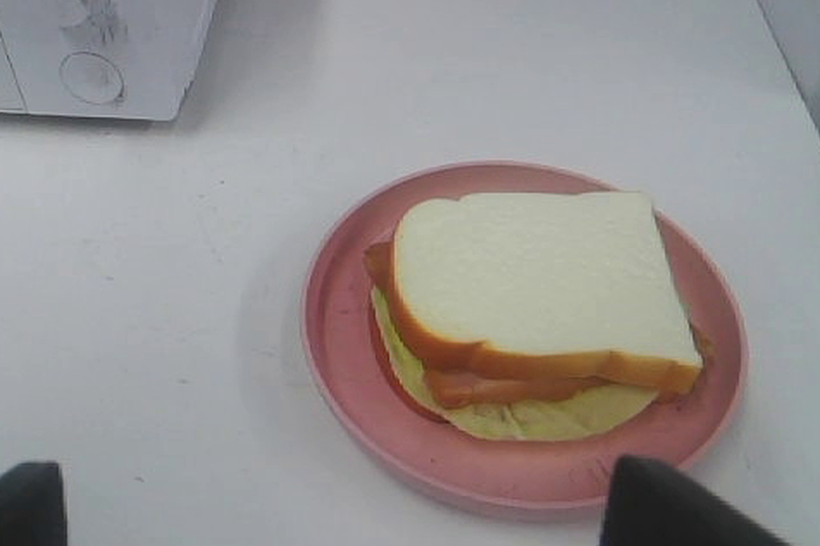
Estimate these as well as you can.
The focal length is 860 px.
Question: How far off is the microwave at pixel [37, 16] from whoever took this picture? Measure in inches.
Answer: Roughly 18.6 inches

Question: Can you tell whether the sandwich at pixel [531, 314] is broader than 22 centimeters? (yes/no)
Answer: No

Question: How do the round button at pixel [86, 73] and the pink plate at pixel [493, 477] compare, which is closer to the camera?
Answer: The pink plate

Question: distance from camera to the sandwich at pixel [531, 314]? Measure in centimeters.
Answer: Roughly 38.6 centimeters

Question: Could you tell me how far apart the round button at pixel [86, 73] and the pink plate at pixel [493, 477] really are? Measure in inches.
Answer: Roughly 12.7 inches

